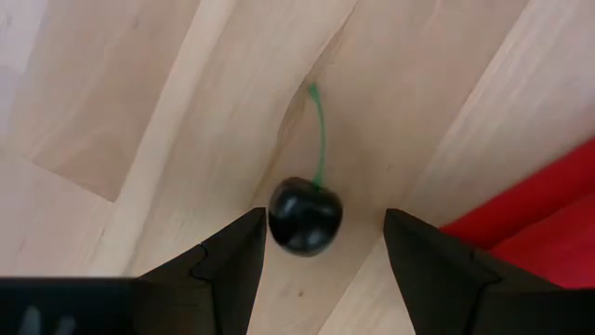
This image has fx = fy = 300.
If a person nudged the red block near (548, 214) into line with the gripper, toward which side of the image would they nudge it? -> left
If the black cherry near (305, 217) were picked up and set down at the red block near (548, 214), which way would it have moved across the image: left or right? -> right
